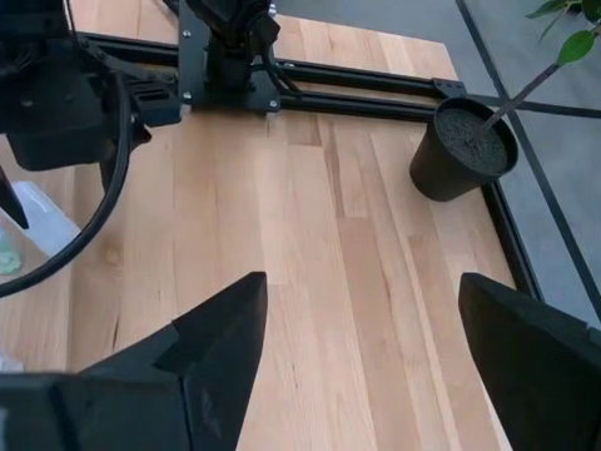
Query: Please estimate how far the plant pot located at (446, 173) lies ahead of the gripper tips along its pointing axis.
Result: 404 mm
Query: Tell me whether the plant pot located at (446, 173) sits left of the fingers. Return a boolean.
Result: false
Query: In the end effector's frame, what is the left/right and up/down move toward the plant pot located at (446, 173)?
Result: 140 mm to the right; 62 mm down
